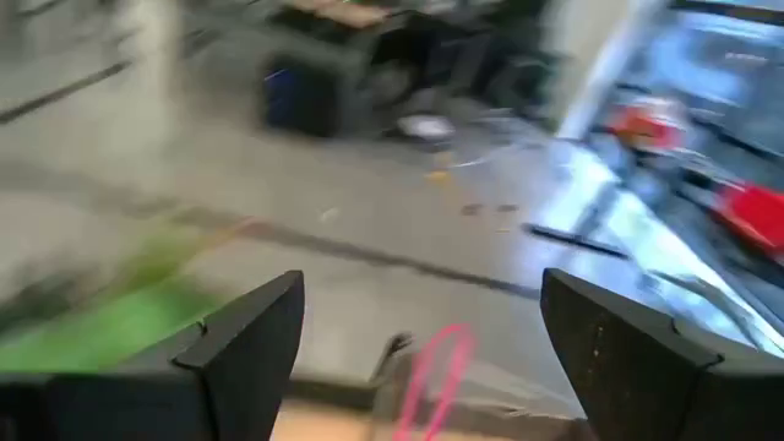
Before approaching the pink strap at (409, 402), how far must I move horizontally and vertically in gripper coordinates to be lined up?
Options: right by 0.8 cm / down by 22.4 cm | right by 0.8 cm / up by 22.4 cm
right by 0.8 cm / down by 22.4 cm
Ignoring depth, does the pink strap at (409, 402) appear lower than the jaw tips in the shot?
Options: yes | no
yes
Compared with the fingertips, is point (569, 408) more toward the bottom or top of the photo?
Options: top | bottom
bottom
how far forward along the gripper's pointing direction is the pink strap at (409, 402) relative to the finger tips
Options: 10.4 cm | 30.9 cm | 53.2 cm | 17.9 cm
17.9 cm
